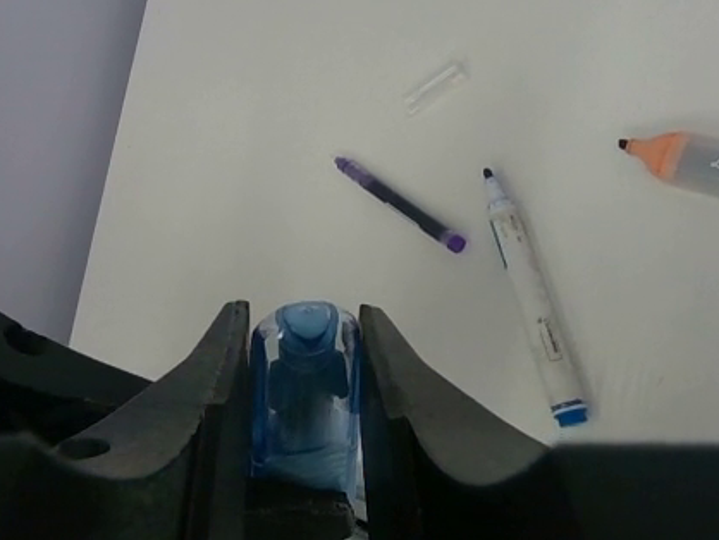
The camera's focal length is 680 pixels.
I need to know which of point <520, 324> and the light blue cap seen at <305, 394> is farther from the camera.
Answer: Looking at point <520, 324> and the light blue cap seen at <305, 394>, the one further back is point <520, 324>.
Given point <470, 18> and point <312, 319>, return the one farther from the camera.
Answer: Depth comparison of point <470, 18> and point <312, 319>: the farther is point <470, 18>.
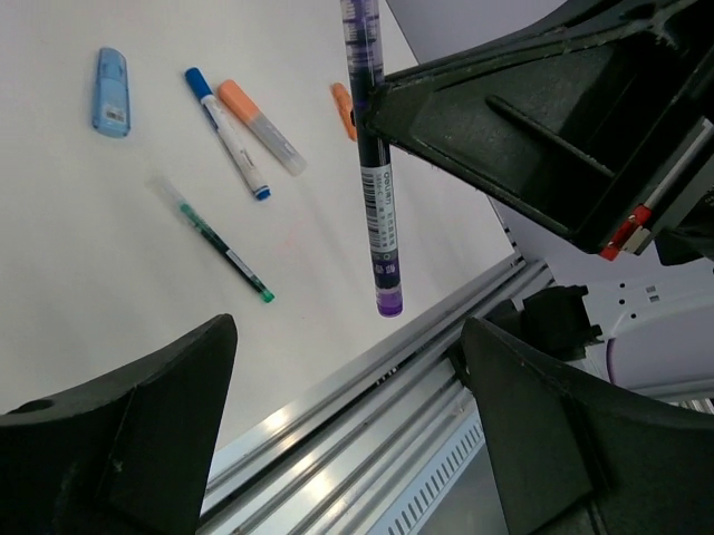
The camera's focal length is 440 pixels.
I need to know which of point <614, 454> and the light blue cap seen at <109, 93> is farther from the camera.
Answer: Looking at point <614, 454> and the light blue cap seen at <109, 93>, the one further back is the light blue cap seen at <109, 93>.
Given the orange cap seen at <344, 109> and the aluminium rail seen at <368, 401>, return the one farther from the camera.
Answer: Depth comparison of the orange cap seen at <344, 109> and the aluminium rail seen at <368, 401>: the farther is the orange cap.
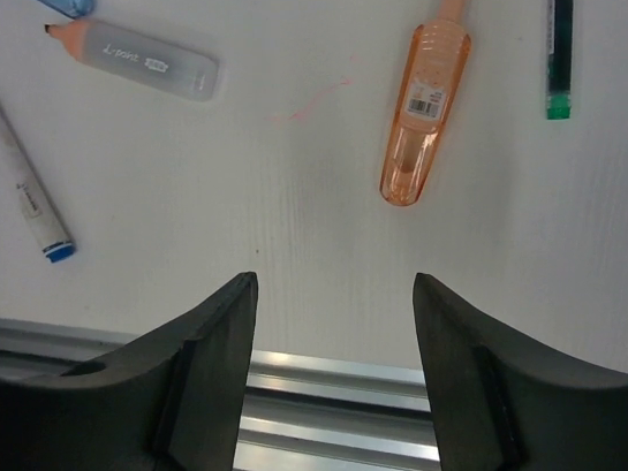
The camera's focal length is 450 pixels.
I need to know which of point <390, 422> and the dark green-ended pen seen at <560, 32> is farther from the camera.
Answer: Looking at point <390, 422> and the dark green-ended pen seen at <560, 32>, the one further back is point <390, 422>.
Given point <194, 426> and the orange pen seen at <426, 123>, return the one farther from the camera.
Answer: Depth comparison of point <194, 426> and the orange pen seen at <426, 123>: the farther is the orange pen seen at <426, 123>.
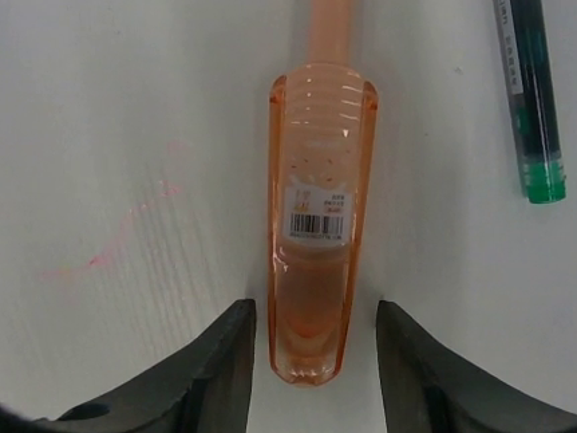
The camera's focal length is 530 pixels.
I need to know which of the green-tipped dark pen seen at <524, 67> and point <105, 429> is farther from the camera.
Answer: Looking at the green-tipped dark pen seen at <524, 67> and point <105, 429>, the one further back is the green-tipped dark pen seen at <524, 67>.
